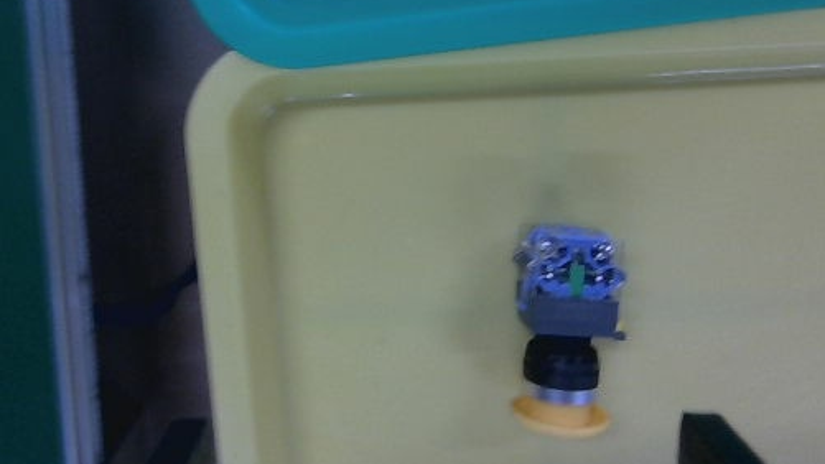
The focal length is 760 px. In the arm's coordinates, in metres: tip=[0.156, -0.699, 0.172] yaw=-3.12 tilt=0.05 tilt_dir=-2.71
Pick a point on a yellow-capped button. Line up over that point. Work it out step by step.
Yellow-capped button: at (567, 333)
Spot straight below the gripper: (401, 281)
Offset right in the picture ≈ 0.058 m
Offset up in the picture ≈ -0.014 m
Picture right, in the arm's axes = (cos(yaw), sin(yaw)) = (cos(-3.12), sin(-3.12)) = (-1.000, -0.022)
Picture up, in the arm's axes = (-sin(yaw), cos(yaw)) = (0.022, -1.000)
Move = offset right × picture right + offset up × picture up = 0.058 × (-1.000, -0.022) + (-0.014) × (0.022, -1.000) = (-0.058, 0.013) m
New position = tip + move = (0.156, -0.699) + (-0.058, 0.013) = (0.098, -0.686) m
Length of the move = √((-0.058)² + 0.013²) = 0.059 m
Lined up before moving (within 0.02 m)? 0.059 ≥ 0.02, so no
